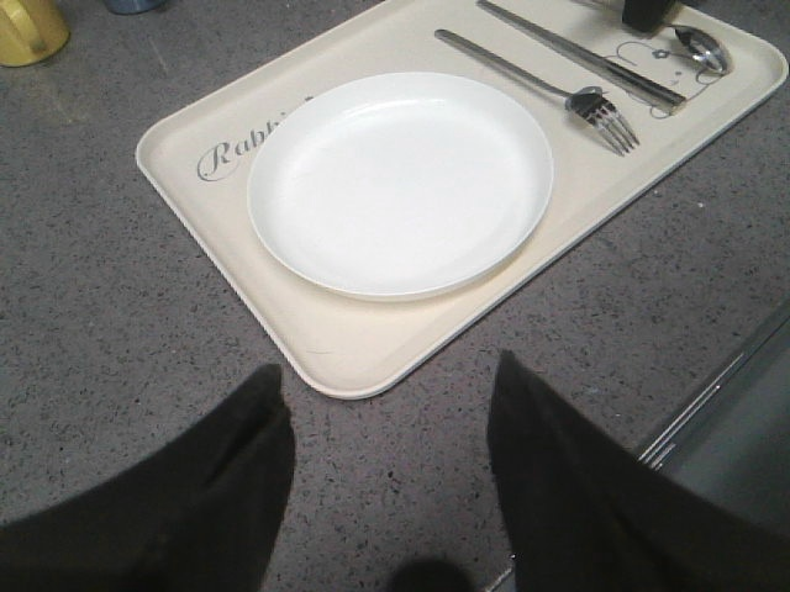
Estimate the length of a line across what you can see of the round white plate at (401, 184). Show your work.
Actual size ≈ 18.0 cm
Edge pixels: (248, 186), (551, 186)
Size in the image = 551 − 248 = 303 px
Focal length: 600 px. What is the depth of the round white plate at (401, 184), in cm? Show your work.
Distance = focal length × actual size / size in the image = 600 × 18.0 / 303 = 35.6 cm
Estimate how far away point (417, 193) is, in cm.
37.2
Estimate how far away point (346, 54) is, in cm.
46.7
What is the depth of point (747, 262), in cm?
31.8
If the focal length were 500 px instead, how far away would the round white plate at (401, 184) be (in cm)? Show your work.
Distance = focal length × actual size / size in the image = 500 × 18.0 / 303 = 29.7 cm
